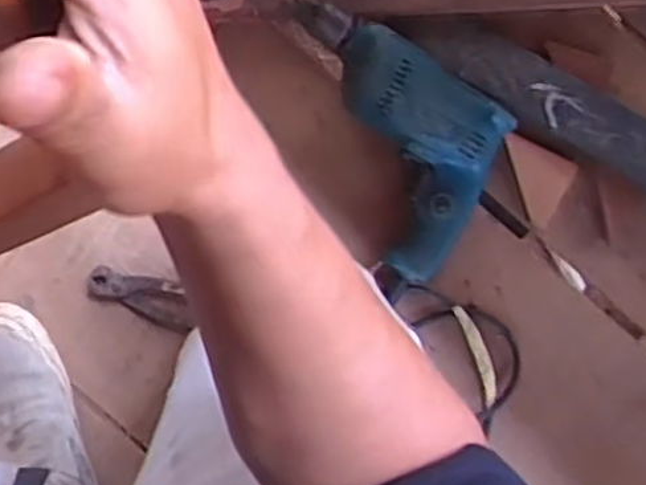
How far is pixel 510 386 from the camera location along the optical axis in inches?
30.85

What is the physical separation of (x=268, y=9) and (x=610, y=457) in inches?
19.37

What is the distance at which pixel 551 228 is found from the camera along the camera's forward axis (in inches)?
30.75

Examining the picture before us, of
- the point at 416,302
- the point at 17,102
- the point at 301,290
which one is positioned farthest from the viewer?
the point at 416,302

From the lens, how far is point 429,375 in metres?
0.37

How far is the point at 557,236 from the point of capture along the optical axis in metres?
0.78

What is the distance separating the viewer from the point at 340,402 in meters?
0.34

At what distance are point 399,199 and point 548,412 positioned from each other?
232 millimetres

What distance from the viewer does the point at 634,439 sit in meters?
0.78

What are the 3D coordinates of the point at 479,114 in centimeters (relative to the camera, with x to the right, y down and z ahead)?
(12.6, -10.4, 71.6)

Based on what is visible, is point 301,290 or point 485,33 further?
point 485,33

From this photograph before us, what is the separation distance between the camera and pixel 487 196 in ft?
2.56

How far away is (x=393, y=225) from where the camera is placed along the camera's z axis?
757 mm

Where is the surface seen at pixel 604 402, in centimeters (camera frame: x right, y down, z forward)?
(24.2, 13.9, 78.3)

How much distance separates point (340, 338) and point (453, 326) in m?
0.47

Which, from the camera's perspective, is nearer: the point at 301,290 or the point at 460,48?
the point at 301,290

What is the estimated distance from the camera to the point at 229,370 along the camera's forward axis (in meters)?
0.34

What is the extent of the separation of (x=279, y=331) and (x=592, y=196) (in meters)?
0.51

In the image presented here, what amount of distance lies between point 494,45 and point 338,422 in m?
0.51

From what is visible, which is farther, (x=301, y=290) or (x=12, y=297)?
(x=12, y=297)

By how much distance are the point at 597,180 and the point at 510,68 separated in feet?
0.40

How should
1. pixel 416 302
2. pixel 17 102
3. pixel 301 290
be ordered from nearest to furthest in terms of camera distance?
pixel 17 102
pixel 301 290
pixel 416 302

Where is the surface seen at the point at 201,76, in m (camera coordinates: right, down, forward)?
(-0.035, -0.048, 0.241)
